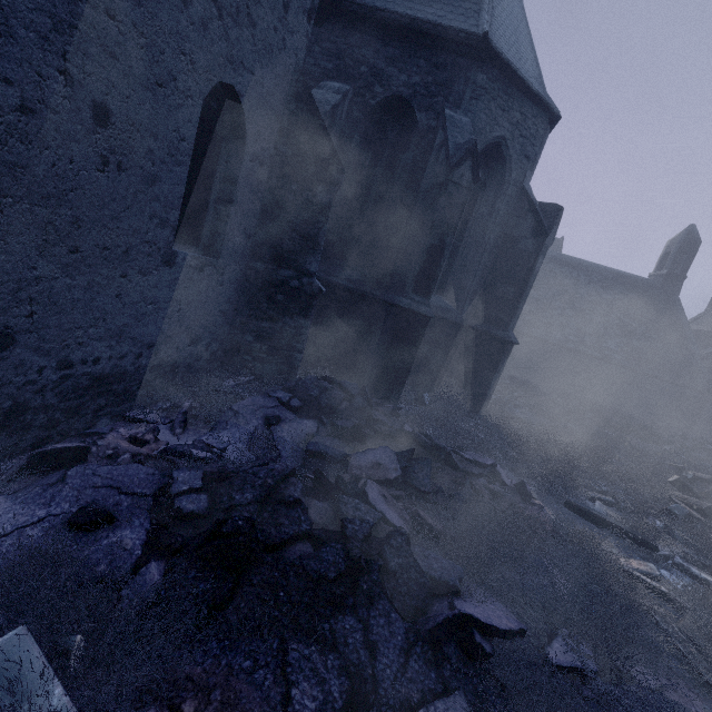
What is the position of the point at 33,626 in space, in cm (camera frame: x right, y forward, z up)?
(-161, 178, -135)

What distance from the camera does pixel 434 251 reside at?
21.5 feet

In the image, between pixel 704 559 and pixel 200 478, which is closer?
pixel 200 478

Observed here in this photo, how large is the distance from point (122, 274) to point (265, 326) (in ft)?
8.74

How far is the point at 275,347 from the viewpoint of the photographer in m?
6.20

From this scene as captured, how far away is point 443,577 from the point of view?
9.20 ft

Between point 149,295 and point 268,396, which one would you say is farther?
point 268,396

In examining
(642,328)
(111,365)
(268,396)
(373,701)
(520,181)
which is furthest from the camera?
(642,328)

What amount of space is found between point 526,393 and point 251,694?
49.5ft

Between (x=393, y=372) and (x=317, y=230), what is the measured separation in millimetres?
2910

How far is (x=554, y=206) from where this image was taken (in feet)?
27.2

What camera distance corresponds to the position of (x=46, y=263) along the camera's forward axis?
2.84 m

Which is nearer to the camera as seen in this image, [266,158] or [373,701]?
[373,701]

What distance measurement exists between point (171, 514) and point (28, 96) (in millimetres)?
2997

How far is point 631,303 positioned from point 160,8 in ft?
92.3

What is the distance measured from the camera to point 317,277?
7.71m

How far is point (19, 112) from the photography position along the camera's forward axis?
92.6 inches

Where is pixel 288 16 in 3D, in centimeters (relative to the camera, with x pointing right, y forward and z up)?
(-88, 468, 446)

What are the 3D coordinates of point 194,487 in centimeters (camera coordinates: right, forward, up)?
(-124, 272, -101)

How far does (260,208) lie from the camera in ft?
18.5

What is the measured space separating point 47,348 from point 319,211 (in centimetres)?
408

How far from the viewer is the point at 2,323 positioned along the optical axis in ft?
8.81

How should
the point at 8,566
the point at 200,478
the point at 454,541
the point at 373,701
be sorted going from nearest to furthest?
the point at 373,701 → the point at 8,566 → the point at 200,478 → the point at 454,541
